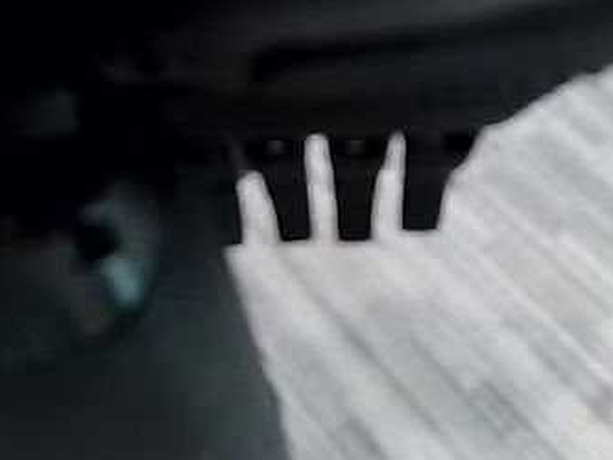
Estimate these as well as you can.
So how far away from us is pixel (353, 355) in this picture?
~57.3 cm
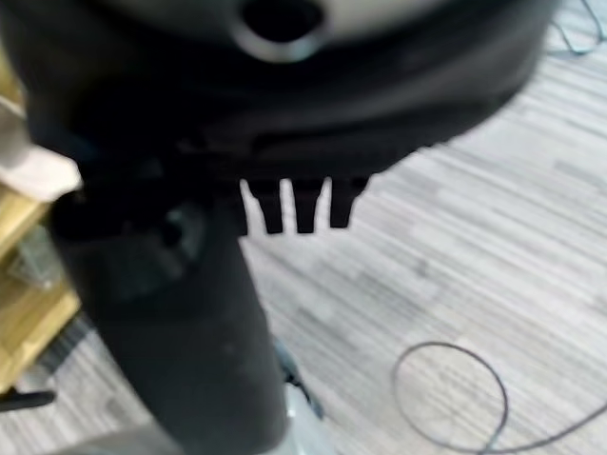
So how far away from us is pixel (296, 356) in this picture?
~52.0 cm
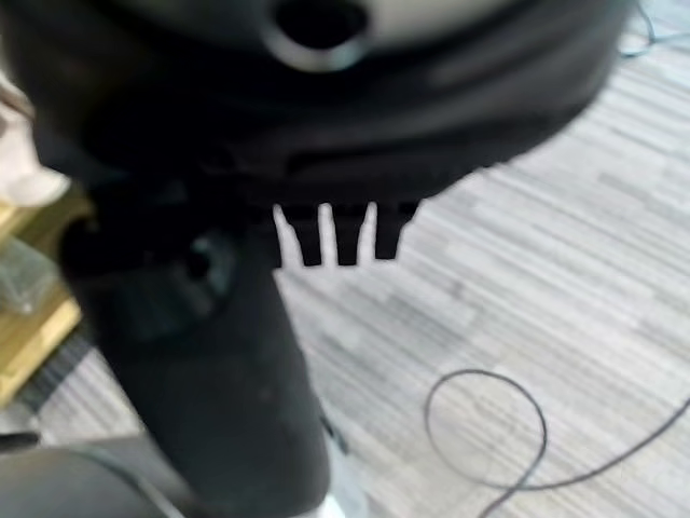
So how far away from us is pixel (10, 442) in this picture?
~48.8 cm
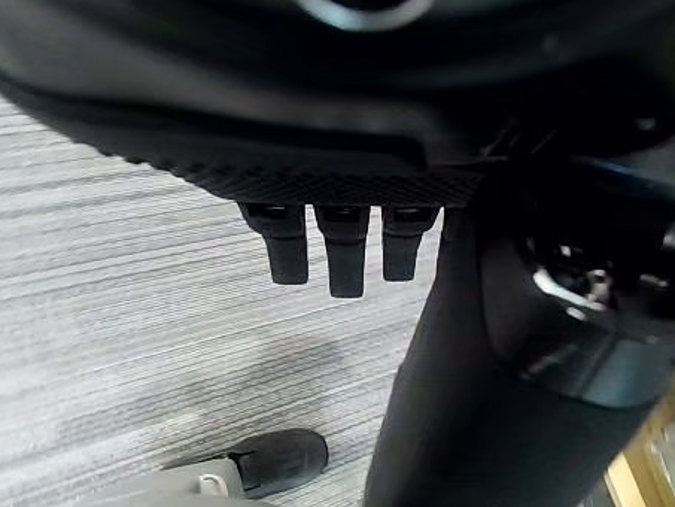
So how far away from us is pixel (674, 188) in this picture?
~5.7 cm
